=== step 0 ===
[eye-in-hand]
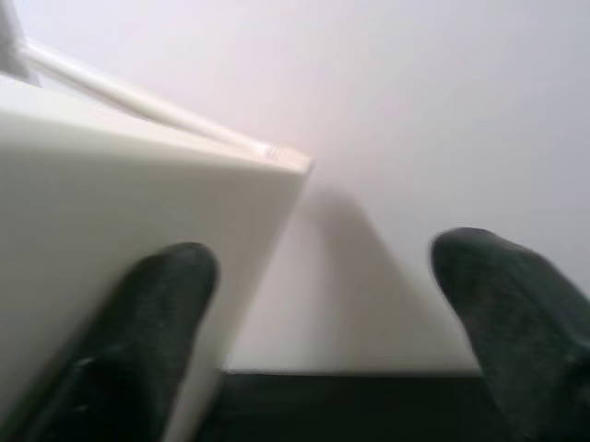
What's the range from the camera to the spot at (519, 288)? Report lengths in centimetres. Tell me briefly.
6.5 cm, roughly.
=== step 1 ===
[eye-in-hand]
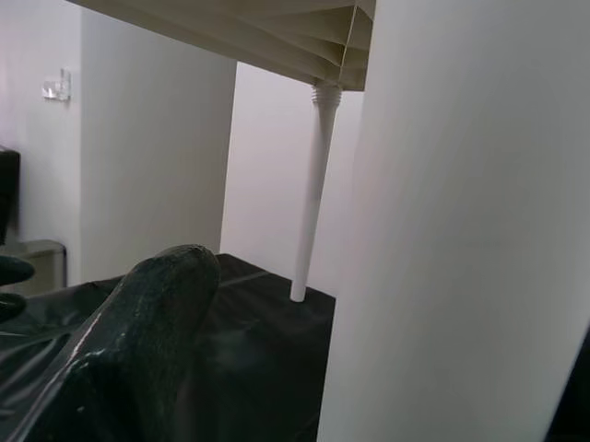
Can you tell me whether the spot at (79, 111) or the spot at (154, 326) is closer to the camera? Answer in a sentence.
That's the spot at (154, 326).
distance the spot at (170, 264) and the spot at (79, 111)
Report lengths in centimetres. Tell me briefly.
Roughly 106.0 cm in a straight line.
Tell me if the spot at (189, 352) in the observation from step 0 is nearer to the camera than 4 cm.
No
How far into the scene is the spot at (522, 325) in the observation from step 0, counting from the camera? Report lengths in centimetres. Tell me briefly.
Somewhere near 6.4 cm.
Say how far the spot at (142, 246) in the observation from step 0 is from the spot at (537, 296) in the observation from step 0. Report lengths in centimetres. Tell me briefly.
Around 7.7 cm.
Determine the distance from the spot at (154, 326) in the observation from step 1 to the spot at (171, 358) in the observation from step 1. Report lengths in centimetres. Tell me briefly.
About 0.7 cm apart.
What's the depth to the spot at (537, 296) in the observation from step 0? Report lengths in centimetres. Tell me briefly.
About 6.2 cm from the camera.
